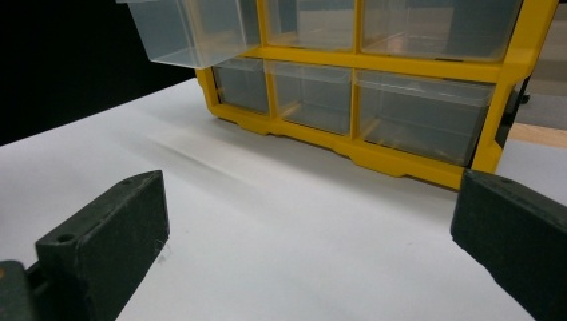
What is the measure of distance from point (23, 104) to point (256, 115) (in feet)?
3.122

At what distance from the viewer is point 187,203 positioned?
0.302 meters

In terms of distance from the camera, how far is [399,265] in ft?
0.705

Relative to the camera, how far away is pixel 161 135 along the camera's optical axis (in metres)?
0.451

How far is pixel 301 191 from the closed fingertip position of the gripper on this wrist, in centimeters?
18.9

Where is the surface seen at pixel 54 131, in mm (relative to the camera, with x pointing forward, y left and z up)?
(511, 405, 51)

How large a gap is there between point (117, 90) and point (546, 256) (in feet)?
4.639

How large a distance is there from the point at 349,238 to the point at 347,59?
0.554ft

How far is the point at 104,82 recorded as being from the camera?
3.822ft

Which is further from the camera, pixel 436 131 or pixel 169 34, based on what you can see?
pixel 169 34

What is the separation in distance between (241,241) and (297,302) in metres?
0.075

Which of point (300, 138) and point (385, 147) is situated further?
point (300, 138)

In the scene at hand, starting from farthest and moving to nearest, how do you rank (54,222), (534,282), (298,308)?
(54,222)
(298,308)
(534,282)

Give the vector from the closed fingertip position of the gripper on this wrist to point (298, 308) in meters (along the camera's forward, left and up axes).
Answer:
(0.083, -0.002, -0.093)

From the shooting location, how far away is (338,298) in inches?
7.79

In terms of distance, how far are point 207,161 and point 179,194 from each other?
68 mm

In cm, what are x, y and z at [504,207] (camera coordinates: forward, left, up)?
(7.4, -5.7, -1.2)

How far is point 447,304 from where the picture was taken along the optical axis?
0.187 meters

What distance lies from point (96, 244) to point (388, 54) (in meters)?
0.268

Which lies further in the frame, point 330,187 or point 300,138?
point 300,138

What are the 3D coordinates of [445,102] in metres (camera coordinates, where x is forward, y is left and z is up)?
(0.252, -0.142, 0.051)

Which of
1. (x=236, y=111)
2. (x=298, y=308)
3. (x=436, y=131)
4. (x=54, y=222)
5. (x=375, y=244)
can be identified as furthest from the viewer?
(x=236, y=111)

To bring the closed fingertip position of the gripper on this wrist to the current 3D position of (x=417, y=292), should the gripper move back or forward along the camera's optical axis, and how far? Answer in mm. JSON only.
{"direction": "forward", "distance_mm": 83}

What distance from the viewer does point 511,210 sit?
7.3 centimetres

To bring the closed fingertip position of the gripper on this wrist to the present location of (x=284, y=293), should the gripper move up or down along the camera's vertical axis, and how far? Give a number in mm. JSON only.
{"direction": "down", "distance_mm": 88}

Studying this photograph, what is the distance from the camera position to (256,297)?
0.205m

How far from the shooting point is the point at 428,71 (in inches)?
9.44
